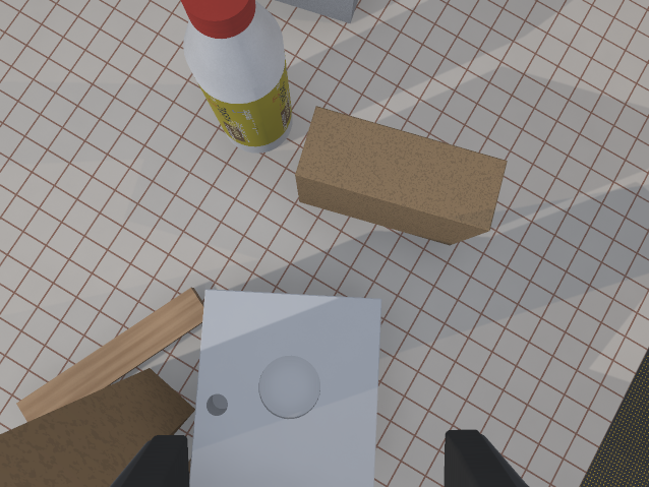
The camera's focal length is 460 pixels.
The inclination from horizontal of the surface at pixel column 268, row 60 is 67 degrees.
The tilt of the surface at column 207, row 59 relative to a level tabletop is 67 degrees.
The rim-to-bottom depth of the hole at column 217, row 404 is 0.6 inches.
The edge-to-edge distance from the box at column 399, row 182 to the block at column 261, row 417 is 2.0 inches.
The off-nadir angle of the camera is 6 degrees.
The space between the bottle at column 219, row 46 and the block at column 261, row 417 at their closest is 3.8 inches.
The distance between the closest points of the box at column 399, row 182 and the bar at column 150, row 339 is 3.7 inches.
